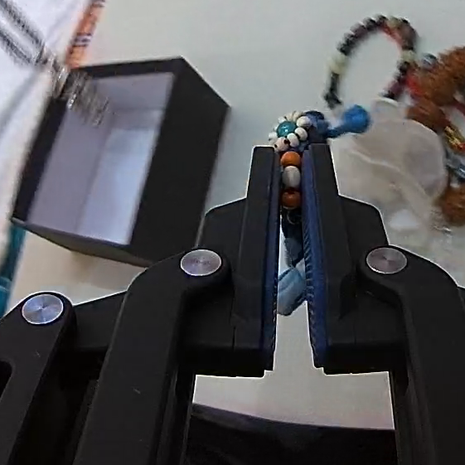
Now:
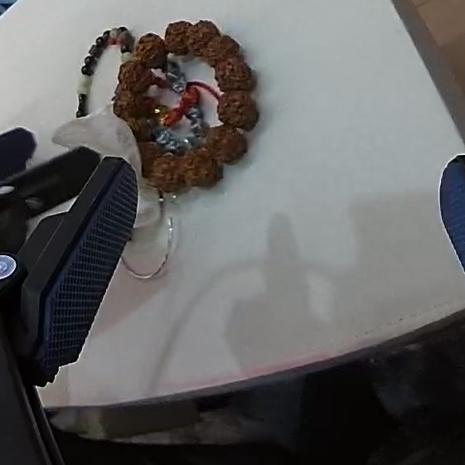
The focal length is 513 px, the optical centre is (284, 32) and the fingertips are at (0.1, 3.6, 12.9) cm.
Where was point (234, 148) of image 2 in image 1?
out of view
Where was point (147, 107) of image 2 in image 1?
[441, 123]
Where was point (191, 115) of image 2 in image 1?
out of view
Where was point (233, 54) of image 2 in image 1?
out of view
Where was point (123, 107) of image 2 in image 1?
[422, 116]
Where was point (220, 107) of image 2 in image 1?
out of view
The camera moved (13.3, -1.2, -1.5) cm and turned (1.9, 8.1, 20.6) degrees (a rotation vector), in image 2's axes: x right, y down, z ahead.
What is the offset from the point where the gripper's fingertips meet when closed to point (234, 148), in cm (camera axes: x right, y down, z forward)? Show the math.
Same point in image 1: out of view, so can't triangulate
Depth: about 23.5 cm
Right of the camera = (x - centre x) * depth / focal length = (234 - 284) * 23.5 / 513 = -2.3 cm
Down from the camera = (y - centre y) * depth / focal length = (148 - 32) * 23.5 / 513 = 5.3 cm
Offset = (right, down, depth) - fingertips = (-2.3, 5.3, 23.5) - (0.1, 3.6, 12.9) = (-2.4, 1.7, 10.6) cm
Between the fingers? no
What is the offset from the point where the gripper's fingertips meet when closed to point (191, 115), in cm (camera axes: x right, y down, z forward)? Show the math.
Same point in image 1: out of view, so can't triangulate
Depth: about 26.5 cm
Right of the camera = (x - centre x) * depth / focal length = (191 - 284) * 26.5 / 513 = -4.8 cm
Down from the camera = (y - centre y) * depth / focal length = (115 - 32) * 26.5 / 513 = 4.3 cm
Offset = (right, down, depth) - fingertips = (-4.8, 4.3, 26.5) - (0.1, 3.6, 12.9) = (-4.9, 0.7, 13.6) cm
Between the fingers? no
